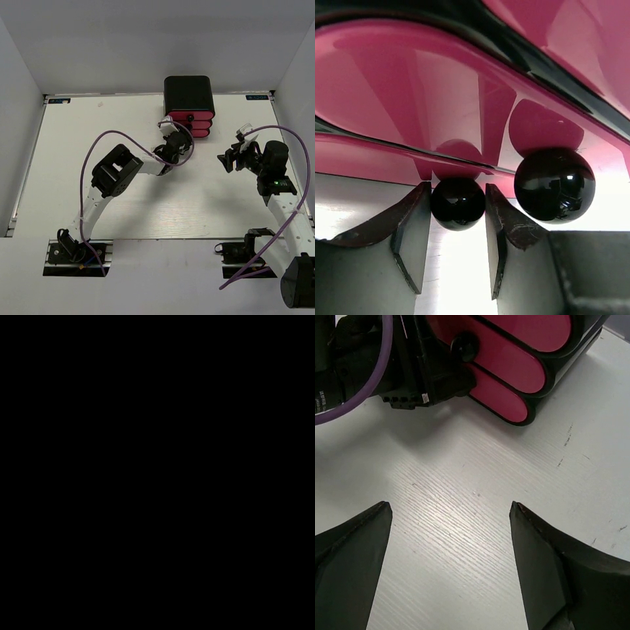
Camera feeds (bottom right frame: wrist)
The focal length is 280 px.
What's the range from the camera to the surface at (383, 442)? Answer in a sentence.
It's 346 millimeters away.
At what distance from the camera does the cabinet at (584, 322) appear? Tell me briefly.
Roughly 233 millimeters from the viewpoint.
Camera distance of the surface at (325, 571)? Answer in a sentence.
It's roughly 78 millimeters from the lens.
How far into the scene is the surface at (565, 345), counting from the camera? Tell me briefly.
242 millimeters or so.
How far is the surface at (501, 536) from where the picture was taken? Answer in a sentence.
Its depth is about 319 millimeters.
What's the length of the vector from the surface at (383, 442) to the cabinet at (584, 322)? Tell me briefly.
About 246 millimeters, straight-line.
Which has the larger distance to the camera, the surface at (441, 557) or the surface at (554, 434)? Tell me briefly.
Farther: the surface at (554, 434)
Let me know the depth of the surface at (592, 448). Tell me briefly.
Maybe 380 millimeters.
